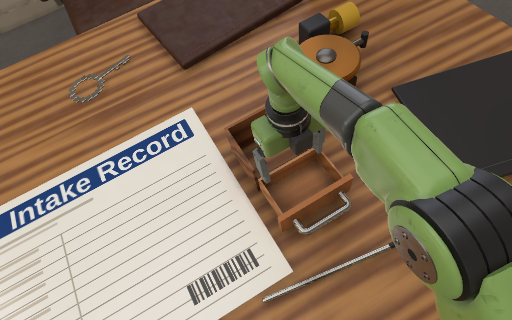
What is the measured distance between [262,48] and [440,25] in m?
0.56

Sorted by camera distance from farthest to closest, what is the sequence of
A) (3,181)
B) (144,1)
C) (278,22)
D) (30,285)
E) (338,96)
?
(144,1) → (278,22) → (3,181) → (30,285) → (338,96)

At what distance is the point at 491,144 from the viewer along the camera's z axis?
0.78 meters

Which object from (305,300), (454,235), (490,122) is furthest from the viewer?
(490,122)

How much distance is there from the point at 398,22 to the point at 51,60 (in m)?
1.19

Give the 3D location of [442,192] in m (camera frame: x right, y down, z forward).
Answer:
(0.116, 0.020, 0.203)

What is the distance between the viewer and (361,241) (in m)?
0.72

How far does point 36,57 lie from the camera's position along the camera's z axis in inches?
46.79

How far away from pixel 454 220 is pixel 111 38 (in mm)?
1278

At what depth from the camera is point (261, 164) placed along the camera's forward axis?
0.54 m

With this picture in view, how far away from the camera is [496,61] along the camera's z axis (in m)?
0.90

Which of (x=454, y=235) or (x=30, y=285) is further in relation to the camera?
(x=30, y=285)

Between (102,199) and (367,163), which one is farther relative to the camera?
(102,199)

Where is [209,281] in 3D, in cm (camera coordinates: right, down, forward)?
(-10.2, 26.5, 71.5)

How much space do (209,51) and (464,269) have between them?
100.2 cm

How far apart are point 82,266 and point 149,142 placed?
35.4 centimetres

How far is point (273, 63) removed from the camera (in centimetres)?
37.2

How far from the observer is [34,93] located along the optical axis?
109.4cm

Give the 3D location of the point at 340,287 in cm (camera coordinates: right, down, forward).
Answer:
(17.5, 26.5, 68.0)

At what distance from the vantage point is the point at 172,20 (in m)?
1.15

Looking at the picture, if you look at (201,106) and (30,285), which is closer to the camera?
(30,285)

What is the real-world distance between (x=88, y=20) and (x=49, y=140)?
0.90m

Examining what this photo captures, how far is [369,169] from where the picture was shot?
25.3cm
